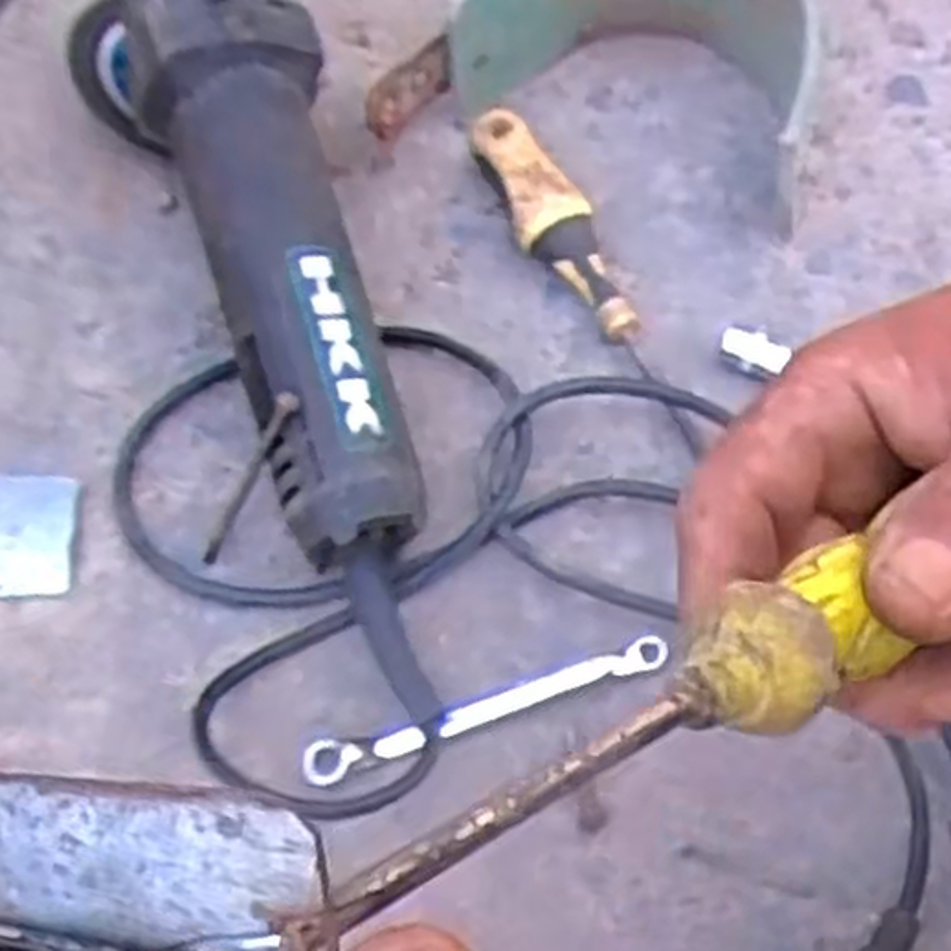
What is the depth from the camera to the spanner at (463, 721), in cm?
50.6
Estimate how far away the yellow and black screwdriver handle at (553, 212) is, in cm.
58.1
